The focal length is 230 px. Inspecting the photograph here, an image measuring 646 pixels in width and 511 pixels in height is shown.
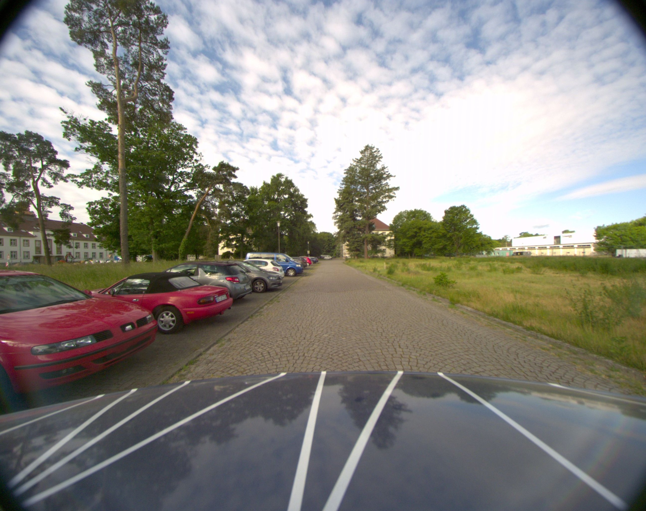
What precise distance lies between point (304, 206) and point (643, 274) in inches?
2468

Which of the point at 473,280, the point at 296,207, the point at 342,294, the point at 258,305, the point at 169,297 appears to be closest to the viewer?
the point at 169,297

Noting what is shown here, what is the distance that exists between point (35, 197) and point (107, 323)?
56210 mm

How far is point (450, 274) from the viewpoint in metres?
17.1

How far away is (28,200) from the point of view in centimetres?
3649

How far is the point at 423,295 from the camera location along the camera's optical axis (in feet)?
30.2

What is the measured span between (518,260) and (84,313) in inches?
1466

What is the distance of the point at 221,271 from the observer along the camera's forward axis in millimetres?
7445

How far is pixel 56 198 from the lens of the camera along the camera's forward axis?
3751 cm

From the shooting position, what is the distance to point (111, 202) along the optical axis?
2115 inches

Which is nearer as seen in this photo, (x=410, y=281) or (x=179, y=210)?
(x=410, y=281)

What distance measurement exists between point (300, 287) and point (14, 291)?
9.83 meters

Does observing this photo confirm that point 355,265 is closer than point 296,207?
Yes

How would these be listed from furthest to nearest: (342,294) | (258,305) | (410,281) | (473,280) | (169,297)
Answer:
(473,280), (410,281), (342,294), (258,305), (169,297)

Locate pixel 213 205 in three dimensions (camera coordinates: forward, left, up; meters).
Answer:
(42.57, 20.71, 9.78)

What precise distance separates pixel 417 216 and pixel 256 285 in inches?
2954

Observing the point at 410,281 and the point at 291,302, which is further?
the point at 410,281

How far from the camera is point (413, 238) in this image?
206ft

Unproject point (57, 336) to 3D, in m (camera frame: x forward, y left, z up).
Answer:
(2.71, 3.19, -0.94)

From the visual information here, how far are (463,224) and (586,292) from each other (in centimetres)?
4155

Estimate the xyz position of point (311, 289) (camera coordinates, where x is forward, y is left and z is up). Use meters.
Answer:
(11.43, 0.64, -1.59)

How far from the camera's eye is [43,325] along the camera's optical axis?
2864mm

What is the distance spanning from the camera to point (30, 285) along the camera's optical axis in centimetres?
355
